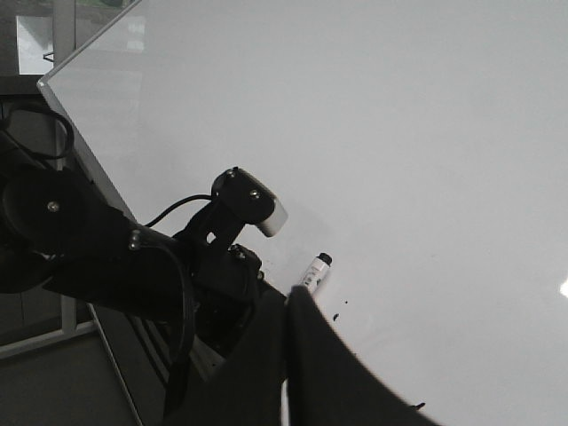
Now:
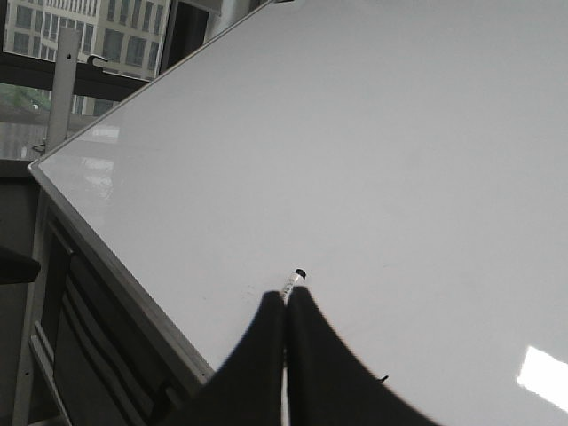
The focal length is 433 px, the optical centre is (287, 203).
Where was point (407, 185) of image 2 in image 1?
[475, 142]
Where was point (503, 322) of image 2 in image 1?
out of view
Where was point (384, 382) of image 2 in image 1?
[420, 409]
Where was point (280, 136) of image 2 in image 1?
[314, 58]
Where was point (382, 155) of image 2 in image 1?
[445, 94]
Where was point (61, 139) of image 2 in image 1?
[70, 49]
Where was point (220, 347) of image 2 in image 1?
hidden
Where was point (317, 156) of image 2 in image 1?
[359, 90]
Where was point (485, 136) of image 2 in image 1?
out of view
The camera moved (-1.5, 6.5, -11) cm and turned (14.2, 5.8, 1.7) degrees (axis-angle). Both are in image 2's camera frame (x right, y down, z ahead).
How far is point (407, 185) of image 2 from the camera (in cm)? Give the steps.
In image 1: (475, 142)
Lens distortion: small
With the camera's turn undone = (475, 142) rotated by (-14.2, -5.8, -1.7) degrees = (424, 246)
Shift in y = 246 - 185 = 61 px
Pixels from centre = 246 - 203 = 43 px
Depth = (focal length * move down - pixels from centre * move ahead) / shift = (433 * 6.5 - 43 * (-11)) / 61 = (2814.5 - (-473)) / 61 = 3287.5 / 61 = 53.9 cm
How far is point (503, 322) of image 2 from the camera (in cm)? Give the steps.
In image 1: out of view, so can't triangulate
Depth ≈ 39.8 cm
